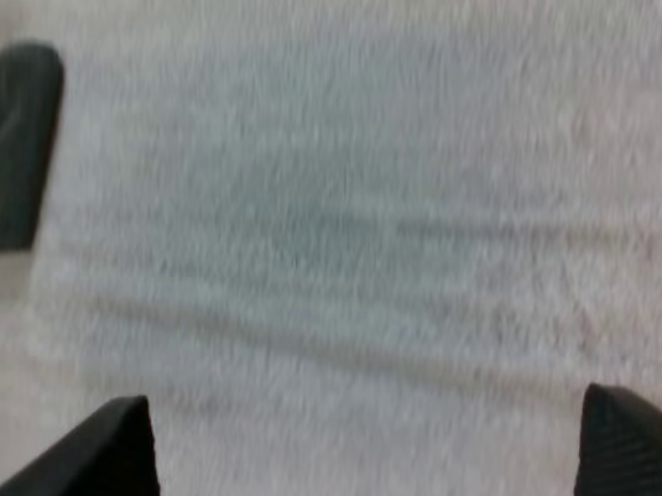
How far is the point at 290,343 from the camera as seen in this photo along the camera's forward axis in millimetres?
431

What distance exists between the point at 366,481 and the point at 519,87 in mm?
218

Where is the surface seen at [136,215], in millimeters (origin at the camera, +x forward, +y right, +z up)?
(527, -136, 22)

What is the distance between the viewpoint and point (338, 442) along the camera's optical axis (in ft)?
1.305

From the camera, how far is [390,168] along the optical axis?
0.425 metres

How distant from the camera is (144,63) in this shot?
56.4cm

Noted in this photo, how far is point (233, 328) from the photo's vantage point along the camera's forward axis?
455 millimetres

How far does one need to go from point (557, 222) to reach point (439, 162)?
0.074 metres

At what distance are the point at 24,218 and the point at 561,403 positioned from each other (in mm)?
418

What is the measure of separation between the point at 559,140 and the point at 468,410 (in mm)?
141

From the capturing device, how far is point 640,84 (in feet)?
1.193

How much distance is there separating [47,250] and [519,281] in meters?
0.363

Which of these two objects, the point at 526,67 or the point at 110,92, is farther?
the point at 110,92

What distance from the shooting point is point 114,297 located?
0.517 metres

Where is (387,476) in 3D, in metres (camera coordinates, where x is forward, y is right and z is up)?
(0.378, 0.029, -0.115)

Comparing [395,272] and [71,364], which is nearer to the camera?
[395,272]

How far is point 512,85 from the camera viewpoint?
39.9 centimetres

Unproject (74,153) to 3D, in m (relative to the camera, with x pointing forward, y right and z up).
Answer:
(0.580, -0.196, 0.072)

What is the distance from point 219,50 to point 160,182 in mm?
100

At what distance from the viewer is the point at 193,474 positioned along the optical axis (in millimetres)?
442
